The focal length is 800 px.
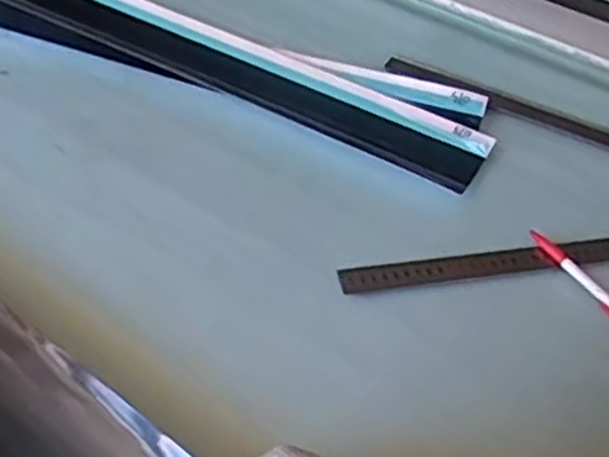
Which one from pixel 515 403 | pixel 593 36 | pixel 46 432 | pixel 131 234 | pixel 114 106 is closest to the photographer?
pixel 46 432

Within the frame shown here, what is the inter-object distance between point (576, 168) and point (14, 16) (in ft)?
2.070

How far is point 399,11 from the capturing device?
1.011 meters

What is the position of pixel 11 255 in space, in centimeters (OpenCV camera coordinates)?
(-25.3, 2.3, 69.2)

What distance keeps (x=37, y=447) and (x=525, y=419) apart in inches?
14.40

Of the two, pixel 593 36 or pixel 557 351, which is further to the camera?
pixel 593 36

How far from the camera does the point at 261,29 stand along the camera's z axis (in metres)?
1.071

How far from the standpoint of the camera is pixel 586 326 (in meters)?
0.678

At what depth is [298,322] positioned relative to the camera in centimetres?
66.1

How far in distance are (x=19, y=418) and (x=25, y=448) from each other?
0.023 meters

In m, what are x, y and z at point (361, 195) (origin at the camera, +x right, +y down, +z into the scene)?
(0.055, -0.031, 0.769)

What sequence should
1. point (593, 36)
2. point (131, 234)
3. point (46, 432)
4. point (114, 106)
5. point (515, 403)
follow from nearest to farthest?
point (46, 432) < point (515, 403) < point (131, 234) < point (114, 106) < point (593, 36)

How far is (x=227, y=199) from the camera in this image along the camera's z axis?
0.736 meters

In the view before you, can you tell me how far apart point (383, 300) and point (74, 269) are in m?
0.268

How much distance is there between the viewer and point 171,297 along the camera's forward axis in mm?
679

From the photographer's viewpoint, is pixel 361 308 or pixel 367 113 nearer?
pixel 361 308

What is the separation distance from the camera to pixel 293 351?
65.7cm

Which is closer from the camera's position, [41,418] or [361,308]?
[41,418]

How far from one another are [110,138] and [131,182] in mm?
62

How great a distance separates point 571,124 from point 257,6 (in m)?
0.438

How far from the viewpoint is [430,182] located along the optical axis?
76.6 centimetres

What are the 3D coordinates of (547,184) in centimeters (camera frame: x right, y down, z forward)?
(25.6, -4.6, 84.4)

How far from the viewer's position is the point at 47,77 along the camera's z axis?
824 millimetres
